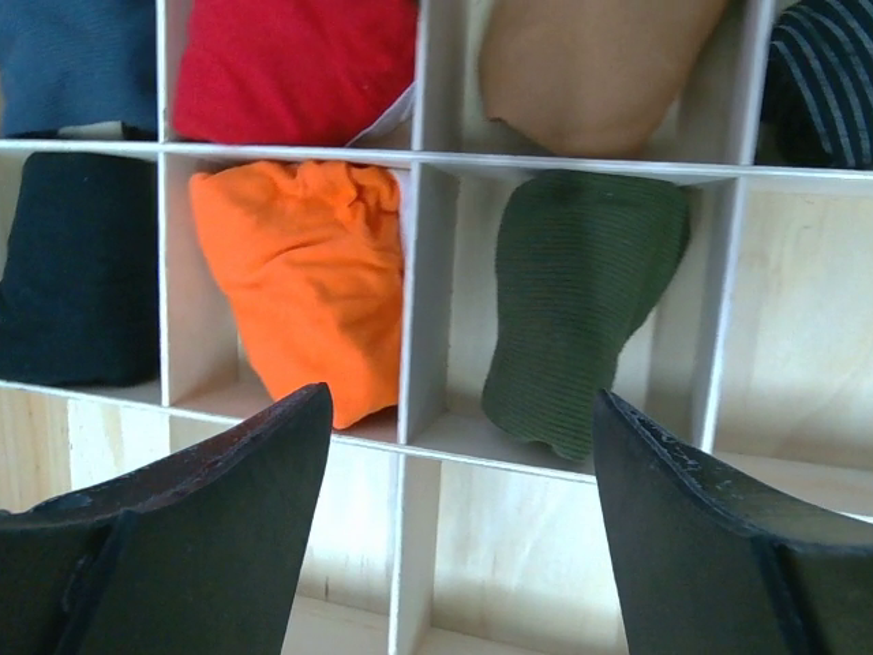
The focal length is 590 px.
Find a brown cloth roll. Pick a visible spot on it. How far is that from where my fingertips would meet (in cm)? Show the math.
Where the fingertips would meet: pixel (461, 400), depth ≈ 14.9 cm
Brown cloth roll: pixel (585, 60), depth ≈ 19.6 cm
Forward = object depth - fingertip depth = 19.6 - 14.9 = 4.7 cm
Right of the fingertips ≈ 4.0 cm
Down from the fingertips ≈ -10.8 cm
Straight-line distance = √(forward² + right² + down²) = √(4.7² + 4.0² + (-10.8)²) = 12.4 cm
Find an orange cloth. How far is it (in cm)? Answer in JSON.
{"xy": [296, 221], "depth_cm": 23.0}
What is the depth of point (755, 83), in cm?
18.0
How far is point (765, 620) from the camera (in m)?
0.059
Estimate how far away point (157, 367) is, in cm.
27.8
